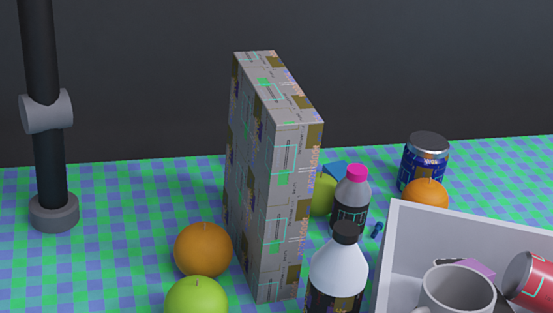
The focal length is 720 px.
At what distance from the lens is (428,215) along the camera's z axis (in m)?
0.95

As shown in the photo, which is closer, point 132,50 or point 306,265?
point 306,265

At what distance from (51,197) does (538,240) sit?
0.66 m

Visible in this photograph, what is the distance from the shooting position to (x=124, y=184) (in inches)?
44.61

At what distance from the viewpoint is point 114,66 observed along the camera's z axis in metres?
1.24

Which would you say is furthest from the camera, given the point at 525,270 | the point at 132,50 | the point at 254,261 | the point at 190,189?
the point at 132,50

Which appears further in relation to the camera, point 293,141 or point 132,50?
point 132,50

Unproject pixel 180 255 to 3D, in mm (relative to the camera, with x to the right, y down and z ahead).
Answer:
(-124, 128, 937)

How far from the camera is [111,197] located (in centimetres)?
110.2

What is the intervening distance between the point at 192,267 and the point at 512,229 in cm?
41.8

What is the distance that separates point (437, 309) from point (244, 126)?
0.34 meters

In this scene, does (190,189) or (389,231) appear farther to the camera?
(190,189)

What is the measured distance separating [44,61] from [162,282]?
12.70 inches

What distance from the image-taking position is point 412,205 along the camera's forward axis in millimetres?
957

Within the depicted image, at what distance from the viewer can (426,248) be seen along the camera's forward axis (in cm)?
98.4

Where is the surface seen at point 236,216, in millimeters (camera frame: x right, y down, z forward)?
(-55, 82, 998)

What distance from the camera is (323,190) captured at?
42.37 inches

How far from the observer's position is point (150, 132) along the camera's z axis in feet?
4.37

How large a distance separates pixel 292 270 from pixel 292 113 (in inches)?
8.83

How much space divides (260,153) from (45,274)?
0.34 metres

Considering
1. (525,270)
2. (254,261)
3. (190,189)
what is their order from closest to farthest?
(525,270) → (254,261) → (190,189)

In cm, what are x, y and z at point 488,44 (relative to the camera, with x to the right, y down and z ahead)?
(41.5, -22.1, 141.6)

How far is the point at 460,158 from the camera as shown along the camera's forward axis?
129.7cm
